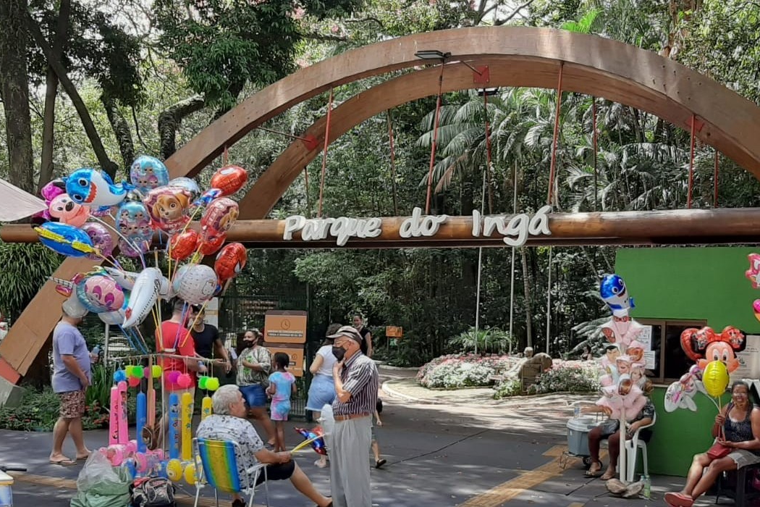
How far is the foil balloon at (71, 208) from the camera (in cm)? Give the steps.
Edge pixels: (47, 203), (85, 223)
Actual size: about 35.5 cm
Apparent size = sqrt((85 - 47)^2 + (223 - 203)^2) = 43 px
Focal length: about 910 px
Distance = focal length * actual size / apparent size = 910 * 35.5 / 43 = 751.3 cm
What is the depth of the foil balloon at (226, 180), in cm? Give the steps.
Edge pixels: (210, 180), (248, 180)
Actual size: about 36.2 cm
Apparent size = 248 - 210 = 38 px
Distance = focal length * actual size / apparent size = 910 * 36.2 / 38 = 866.9 cm
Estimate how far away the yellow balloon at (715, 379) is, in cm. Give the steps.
Edge pixels: (715, 359), (715, 398)
Actual size: about 32.6 cm
Apparent size = 398 - 359 = 39 px
Distance = focal length * actual size / apparent size = 910 * 32.6 / 39 = 760.7 cm
